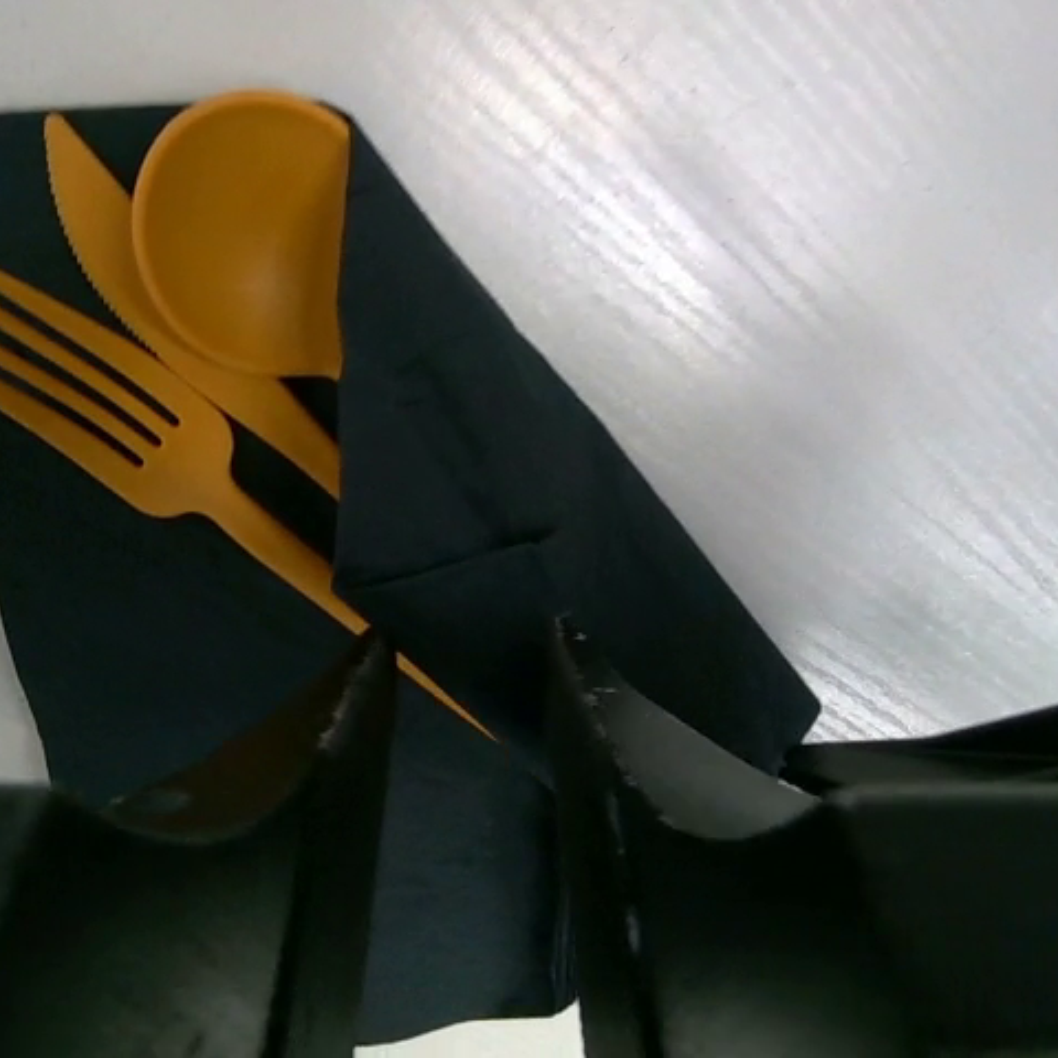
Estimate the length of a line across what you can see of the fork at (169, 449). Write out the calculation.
Physical size ≈ 2.2 cm
Edge pixels: (132, 503), (204, 400)
Apparent size = √((204 - 132)² + (503 - 400)²) = 126 px
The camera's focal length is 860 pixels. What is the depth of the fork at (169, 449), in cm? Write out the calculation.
Depth = focal length × physical size / apparent size = 860 × 2.2 / 126 = 15.0 cm
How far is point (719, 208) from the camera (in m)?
0.158
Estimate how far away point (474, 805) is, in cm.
18.4
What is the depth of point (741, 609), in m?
0.179
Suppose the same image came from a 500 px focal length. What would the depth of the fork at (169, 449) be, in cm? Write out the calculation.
Depth = focal length × physical size / apparent size = 500 × 2.2 / 126 = 8.7 cm
